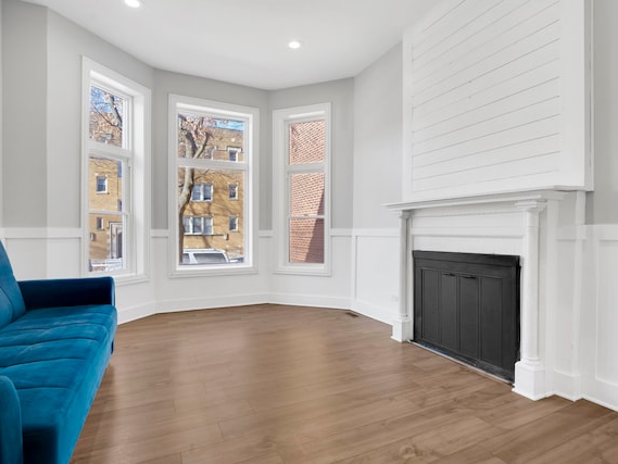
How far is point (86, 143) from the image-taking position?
11.5ft

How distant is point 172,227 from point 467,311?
131 inches

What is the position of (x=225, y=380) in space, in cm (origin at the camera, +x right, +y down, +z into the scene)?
(-53, 95, 235)

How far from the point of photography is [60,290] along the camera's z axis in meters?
2.52

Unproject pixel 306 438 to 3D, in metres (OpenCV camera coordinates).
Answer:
(-0.01, 0.95, 1.70)

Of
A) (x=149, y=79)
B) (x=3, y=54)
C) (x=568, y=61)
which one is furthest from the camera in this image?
(x=149, y=79)

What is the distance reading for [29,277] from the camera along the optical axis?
10.2 feet

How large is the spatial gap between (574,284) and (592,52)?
4.27ft

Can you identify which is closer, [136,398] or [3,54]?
[136,398]

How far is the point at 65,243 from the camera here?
3.33m

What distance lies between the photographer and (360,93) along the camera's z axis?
14.1ft

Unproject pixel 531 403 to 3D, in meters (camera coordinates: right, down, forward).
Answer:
(1.24, 0.96, 2.02)

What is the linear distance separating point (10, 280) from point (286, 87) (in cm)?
358

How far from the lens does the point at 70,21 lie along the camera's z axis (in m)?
3.34

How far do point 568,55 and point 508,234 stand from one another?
3.53ft

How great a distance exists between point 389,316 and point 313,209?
5.64 feet

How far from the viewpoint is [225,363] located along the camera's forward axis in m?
2.66

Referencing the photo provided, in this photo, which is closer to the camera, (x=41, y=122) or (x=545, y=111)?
(x=545, y=111)

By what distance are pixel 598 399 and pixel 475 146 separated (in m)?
1.75

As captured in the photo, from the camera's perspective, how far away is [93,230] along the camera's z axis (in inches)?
148

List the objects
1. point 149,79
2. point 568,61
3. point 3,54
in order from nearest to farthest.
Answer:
point 568,61 → point 3,54 → point 149,79

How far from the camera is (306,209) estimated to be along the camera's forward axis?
479 cm
